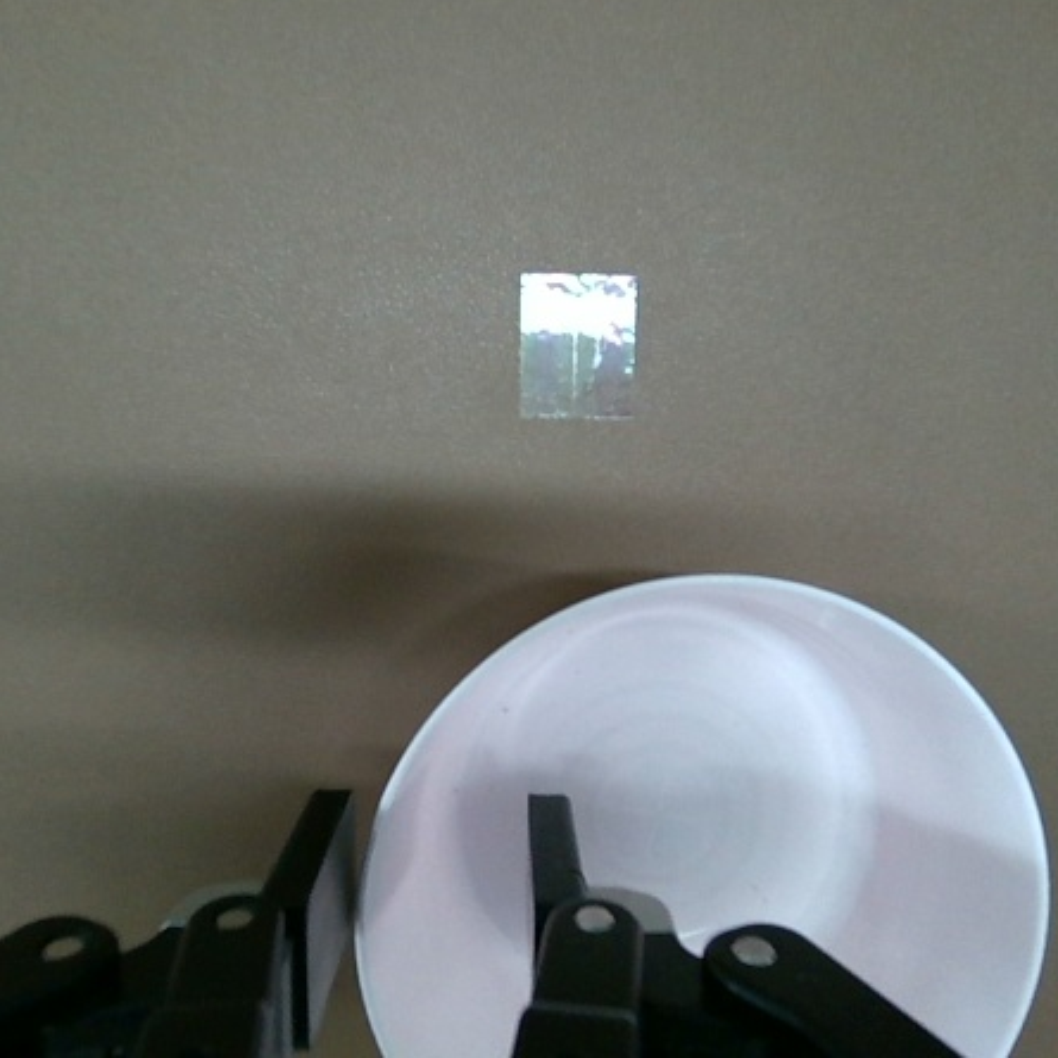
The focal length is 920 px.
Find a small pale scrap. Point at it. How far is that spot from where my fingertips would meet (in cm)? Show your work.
Where the fingertips would meet: pixel (439, 846), depth ≈ 16.4 cm
Small pale scrap: pixel (576, 315), depth ≈ 19.2 cm
Forward = object depth - fingertip depth = 19.2 - 16.4 = 2.8 cm
Right of the fingertips ≈ 2.7 cm
Down from the fingertips ≈ -10.0 cm
Total distance = √(forward² + right² + down²) = √(2.8² + 2.7² + (-10.0)²) = 10.7 cm
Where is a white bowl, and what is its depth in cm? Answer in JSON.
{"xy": [771, 759], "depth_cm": 18.5}
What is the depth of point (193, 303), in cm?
18.8
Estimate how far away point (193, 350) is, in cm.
18.9
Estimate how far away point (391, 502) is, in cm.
19.3
